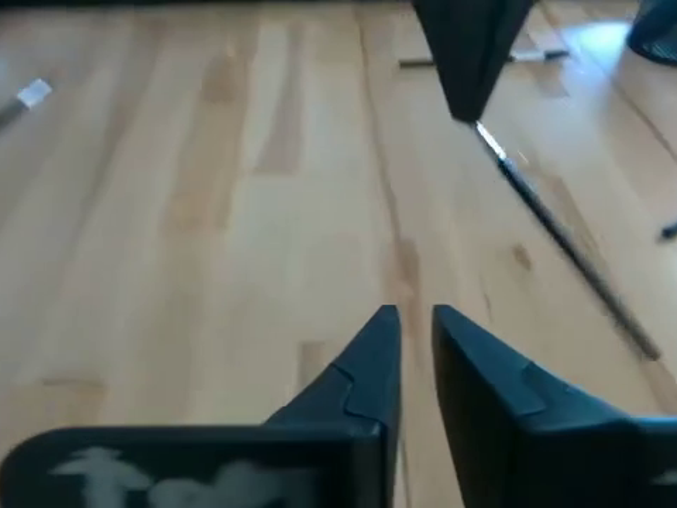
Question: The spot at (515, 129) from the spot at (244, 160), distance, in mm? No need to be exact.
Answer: Around 203 mm

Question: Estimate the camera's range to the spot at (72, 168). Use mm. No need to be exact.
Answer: Around 333 mm

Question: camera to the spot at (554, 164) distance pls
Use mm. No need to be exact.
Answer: Around 311 mm

